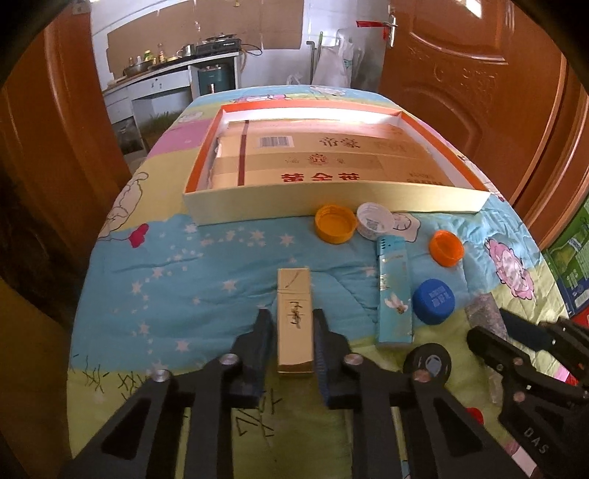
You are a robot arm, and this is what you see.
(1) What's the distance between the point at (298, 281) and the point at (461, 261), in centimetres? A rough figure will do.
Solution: About 14 centimetres
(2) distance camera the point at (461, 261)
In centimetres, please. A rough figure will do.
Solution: About 15 centimetres
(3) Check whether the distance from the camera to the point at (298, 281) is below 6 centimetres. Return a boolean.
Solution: False
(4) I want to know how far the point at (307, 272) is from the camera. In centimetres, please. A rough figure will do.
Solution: About 13 centimetres
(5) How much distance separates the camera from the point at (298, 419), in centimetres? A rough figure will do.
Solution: About 9 centimetres
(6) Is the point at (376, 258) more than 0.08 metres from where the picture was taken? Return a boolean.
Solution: True
